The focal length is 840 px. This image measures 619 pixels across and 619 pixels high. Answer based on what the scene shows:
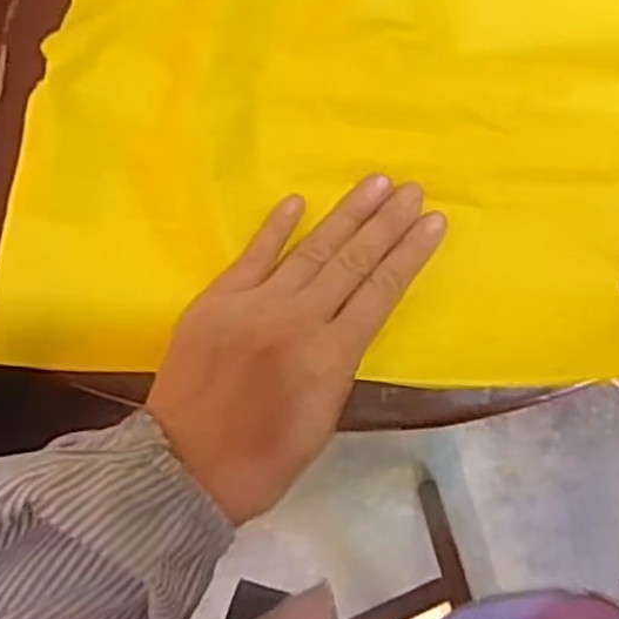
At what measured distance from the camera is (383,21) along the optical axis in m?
0.41

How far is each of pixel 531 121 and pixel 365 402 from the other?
16.3cm

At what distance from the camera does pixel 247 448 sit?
35.1 cm

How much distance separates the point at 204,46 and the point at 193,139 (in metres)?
0.05

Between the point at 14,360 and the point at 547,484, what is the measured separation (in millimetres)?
658

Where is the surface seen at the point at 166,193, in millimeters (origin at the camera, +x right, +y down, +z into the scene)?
(-69, -58, 417)

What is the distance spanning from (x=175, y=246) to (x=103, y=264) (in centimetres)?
3.4

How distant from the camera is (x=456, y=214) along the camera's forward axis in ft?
1.35

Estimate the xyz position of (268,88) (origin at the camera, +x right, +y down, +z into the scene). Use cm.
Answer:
(-2.0, -11.1, 41.3)

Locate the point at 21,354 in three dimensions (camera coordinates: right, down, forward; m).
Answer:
(-0.130, 0.018, 0.404)

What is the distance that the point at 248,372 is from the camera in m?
0.36

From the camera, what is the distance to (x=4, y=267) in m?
0.41

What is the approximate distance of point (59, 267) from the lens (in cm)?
40.9

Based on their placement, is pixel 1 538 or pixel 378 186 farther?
pixel 378 186

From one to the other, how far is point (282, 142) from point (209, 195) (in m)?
0.04

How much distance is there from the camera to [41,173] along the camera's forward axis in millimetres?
408

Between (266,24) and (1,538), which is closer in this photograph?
(1,538)

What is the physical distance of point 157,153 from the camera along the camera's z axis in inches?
16.32

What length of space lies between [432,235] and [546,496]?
1.918ft

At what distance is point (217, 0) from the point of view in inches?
16.11
